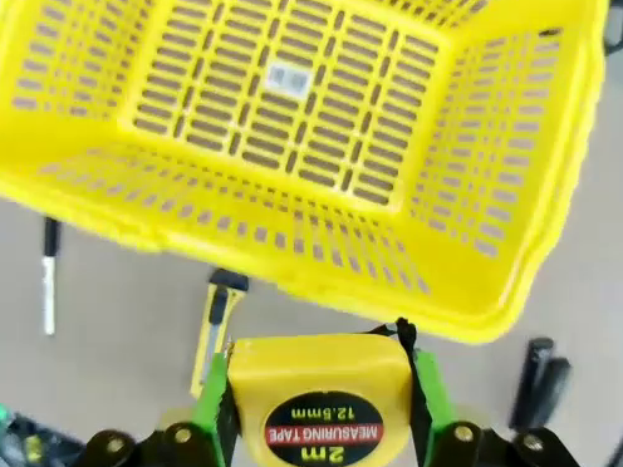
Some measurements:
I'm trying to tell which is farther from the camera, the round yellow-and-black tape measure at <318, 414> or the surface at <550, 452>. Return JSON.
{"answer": "round yellow-and-black tape measure at <318, 414>"}

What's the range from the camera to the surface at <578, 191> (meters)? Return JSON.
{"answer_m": 0.408}

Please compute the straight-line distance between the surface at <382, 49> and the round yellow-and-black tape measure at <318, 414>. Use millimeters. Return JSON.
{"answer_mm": 347}

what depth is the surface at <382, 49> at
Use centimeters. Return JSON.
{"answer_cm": 38.9}

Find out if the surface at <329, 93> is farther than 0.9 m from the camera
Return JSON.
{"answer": false}

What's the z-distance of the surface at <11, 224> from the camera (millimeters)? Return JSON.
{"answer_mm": 446}

